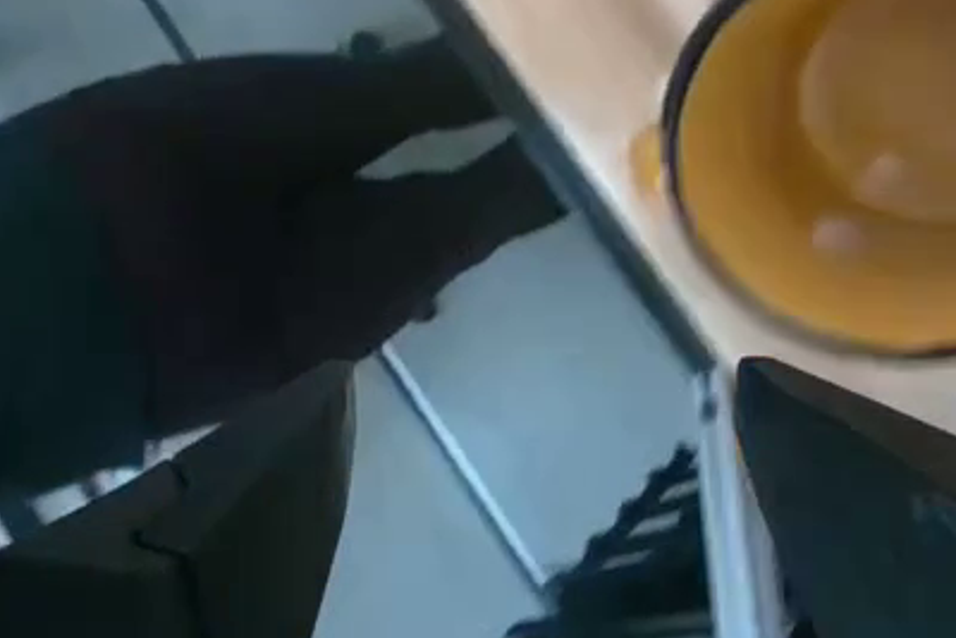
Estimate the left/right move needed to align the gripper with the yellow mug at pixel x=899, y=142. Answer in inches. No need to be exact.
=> right 6
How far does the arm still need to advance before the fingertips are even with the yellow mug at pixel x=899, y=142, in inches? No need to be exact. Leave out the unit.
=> 7
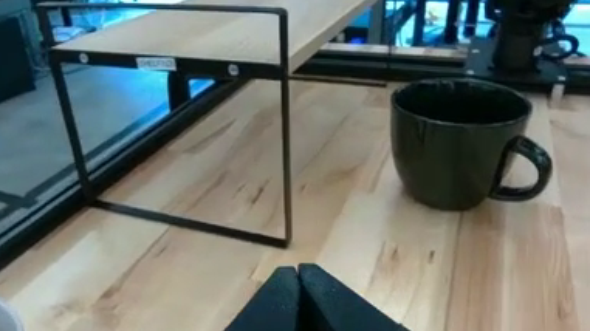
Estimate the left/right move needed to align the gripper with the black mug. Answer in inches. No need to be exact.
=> right 6
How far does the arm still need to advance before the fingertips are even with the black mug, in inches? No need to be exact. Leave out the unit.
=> 11
